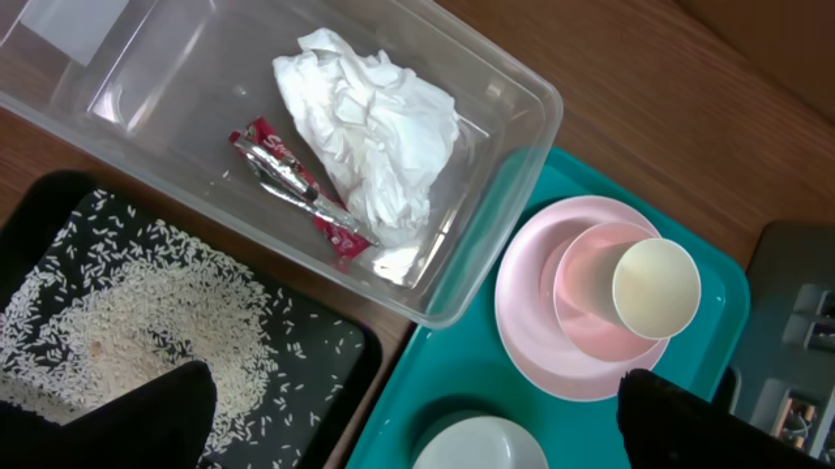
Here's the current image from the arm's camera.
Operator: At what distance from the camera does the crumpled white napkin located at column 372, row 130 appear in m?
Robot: 0.320
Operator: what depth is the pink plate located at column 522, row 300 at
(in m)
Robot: 0.381
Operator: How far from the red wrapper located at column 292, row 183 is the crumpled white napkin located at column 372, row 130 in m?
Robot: 0.071
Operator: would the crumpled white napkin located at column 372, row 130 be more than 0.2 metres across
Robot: No
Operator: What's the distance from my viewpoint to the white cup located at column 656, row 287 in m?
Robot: 0.329
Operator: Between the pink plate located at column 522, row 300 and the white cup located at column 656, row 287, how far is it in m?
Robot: 0.108
